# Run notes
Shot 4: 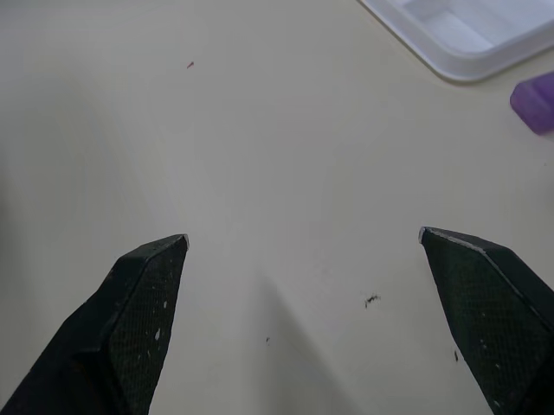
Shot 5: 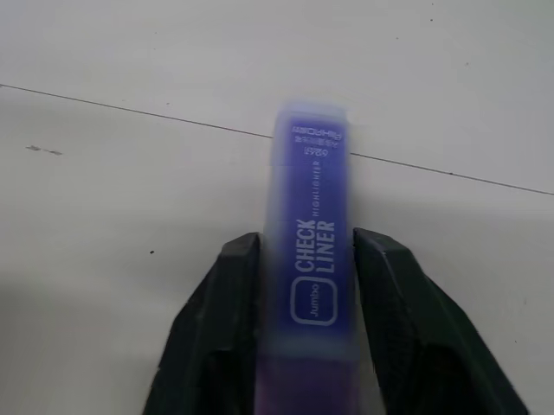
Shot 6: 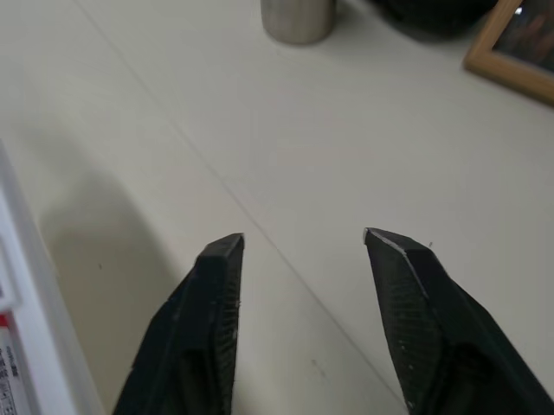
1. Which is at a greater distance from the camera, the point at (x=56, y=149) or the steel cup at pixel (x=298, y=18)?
The steel cup at pixel (x=298, y=18) is deeper.
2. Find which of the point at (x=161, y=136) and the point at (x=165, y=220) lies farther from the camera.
That's the point at (x=161, y=136).
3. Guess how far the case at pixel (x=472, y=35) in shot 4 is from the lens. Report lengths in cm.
I'd estimate 20.6 cm.
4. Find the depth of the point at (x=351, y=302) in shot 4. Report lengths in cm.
It's 14.6 cm away.
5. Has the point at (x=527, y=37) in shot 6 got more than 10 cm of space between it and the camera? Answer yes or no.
Yes.
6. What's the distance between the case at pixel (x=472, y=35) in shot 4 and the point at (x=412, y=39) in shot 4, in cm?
Somewhere around 3.6 cm.
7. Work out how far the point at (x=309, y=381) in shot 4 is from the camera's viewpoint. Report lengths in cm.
I'd say 13.5 cm.
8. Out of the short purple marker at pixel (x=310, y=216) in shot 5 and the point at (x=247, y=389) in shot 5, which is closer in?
Looks like the point at (x=247, y=389) in shot 5.
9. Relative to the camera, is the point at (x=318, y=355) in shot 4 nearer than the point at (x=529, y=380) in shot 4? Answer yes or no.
No.
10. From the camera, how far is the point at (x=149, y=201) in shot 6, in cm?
Somewhere near 23.9 cm.
